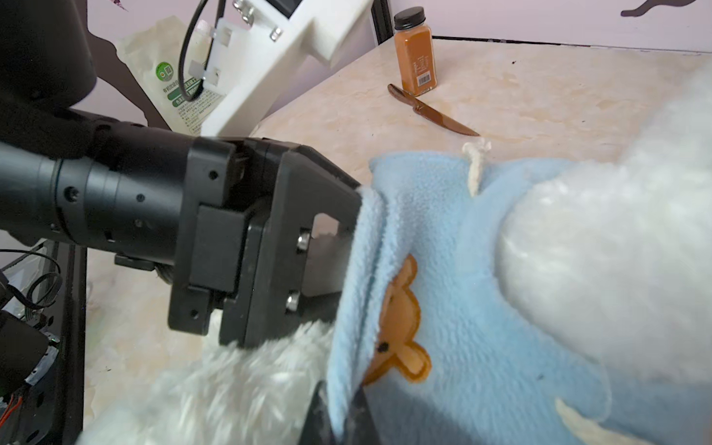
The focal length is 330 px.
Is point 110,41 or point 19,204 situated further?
point 110,41

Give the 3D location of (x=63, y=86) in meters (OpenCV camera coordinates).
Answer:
(-0.106, -0.046, 0.111)

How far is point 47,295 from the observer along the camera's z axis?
0.412 metres

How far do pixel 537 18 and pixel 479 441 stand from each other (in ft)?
1.983

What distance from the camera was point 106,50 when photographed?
496mm

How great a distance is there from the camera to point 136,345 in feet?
1.073

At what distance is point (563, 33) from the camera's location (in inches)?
19.93

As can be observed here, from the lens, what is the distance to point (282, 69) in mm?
131

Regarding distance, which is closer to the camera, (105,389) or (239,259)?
(239,259)

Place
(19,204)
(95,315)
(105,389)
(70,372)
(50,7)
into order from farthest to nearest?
(95,315), (70,372), (105,389), (19,204), (50,7)

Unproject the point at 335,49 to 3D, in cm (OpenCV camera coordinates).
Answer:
(-0.9, -6.6, 13.1)

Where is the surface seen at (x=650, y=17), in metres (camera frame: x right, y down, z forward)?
(0.368, -0.241, 0.427)

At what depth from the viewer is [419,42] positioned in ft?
1.503

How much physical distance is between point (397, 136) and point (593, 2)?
12.66 inches

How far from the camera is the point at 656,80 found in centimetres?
37.3

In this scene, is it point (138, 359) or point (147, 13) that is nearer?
point (138, 359)

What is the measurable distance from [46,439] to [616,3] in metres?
0.773

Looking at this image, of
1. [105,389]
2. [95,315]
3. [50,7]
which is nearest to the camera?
[50,7]

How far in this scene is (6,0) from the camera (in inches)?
3.48

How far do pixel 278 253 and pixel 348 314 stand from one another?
32mm

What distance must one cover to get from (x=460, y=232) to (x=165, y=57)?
508 millimetres

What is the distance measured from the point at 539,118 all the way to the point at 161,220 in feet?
1.321

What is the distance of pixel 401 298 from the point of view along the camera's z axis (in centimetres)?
12.3
